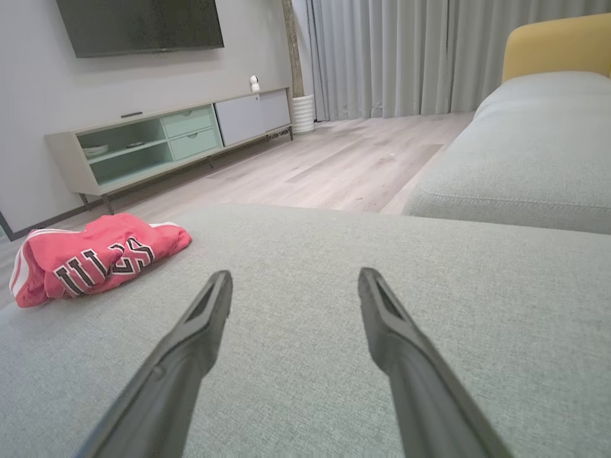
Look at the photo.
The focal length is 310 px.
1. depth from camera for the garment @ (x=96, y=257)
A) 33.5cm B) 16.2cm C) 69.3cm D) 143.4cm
A
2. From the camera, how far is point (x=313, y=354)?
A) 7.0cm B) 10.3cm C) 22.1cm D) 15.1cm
C
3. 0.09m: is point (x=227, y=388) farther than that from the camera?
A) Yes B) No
A
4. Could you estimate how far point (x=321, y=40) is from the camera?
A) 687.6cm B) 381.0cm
B
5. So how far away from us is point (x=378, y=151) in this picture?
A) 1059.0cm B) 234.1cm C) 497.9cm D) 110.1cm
B
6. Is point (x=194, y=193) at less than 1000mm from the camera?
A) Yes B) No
B
